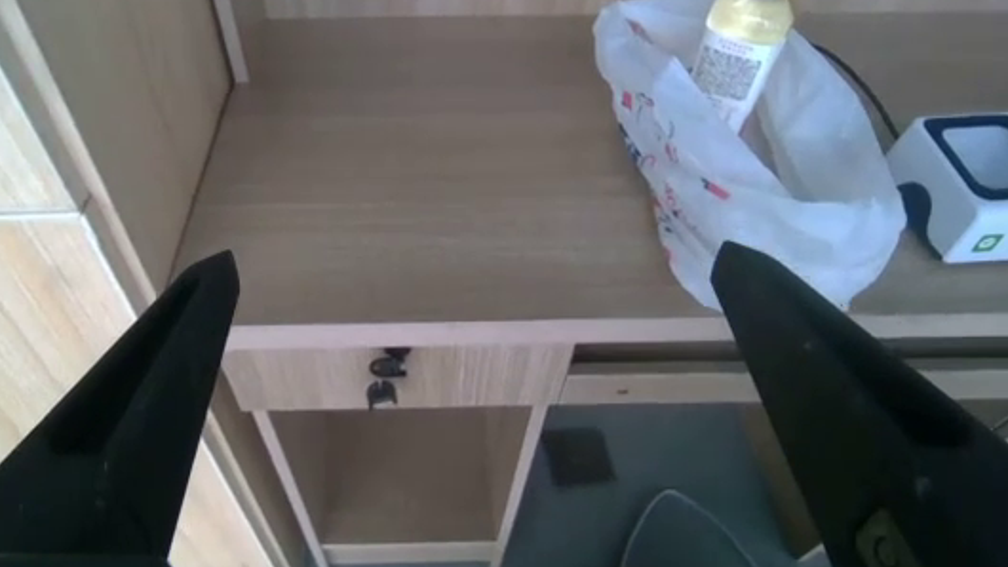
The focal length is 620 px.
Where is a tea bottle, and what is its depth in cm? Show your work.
Position in the image: (742, 37)
Edges: (710, 11), (781, 45)
Apparent size = √((781 − 710)² + (45 − 11)²) = 79 px
Actual size ≈ 6.0 cm
Distance from the camera = focal length × actual size ÷ apparent size = 620 × 6.0 ÷ 79 = 47.1 cm
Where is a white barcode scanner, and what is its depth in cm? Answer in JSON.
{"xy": [970, 155], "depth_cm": 48.9}
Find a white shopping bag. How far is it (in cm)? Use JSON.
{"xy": [767, 177], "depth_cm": 41.1}
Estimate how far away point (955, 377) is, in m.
0.553
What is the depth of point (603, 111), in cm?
62.1
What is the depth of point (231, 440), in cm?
62.7
